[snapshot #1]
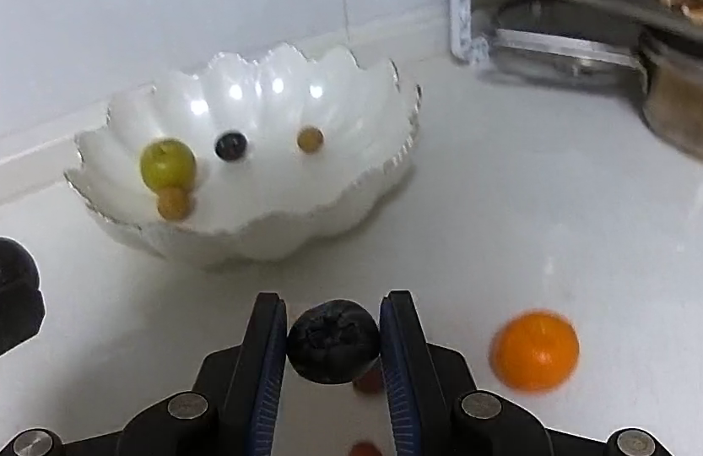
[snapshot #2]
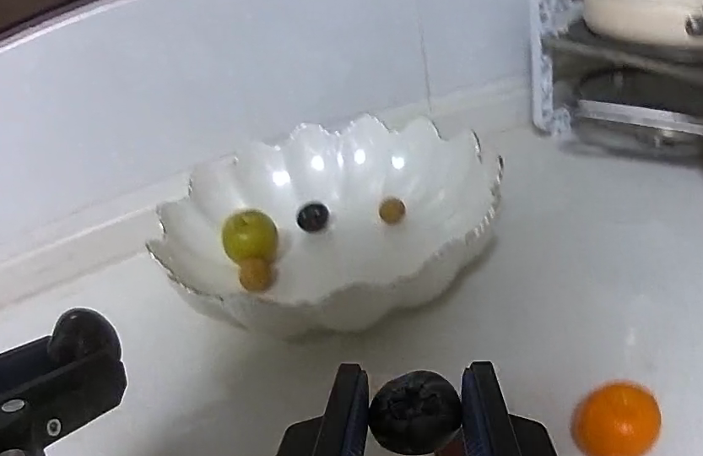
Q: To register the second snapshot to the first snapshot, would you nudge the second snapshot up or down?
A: Up.
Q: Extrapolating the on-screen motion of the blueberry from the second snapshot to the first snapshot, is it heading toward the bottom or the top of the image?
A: The top.
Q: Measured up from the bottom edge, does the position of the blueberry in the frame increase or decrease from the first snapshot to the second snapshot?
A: Decrease.
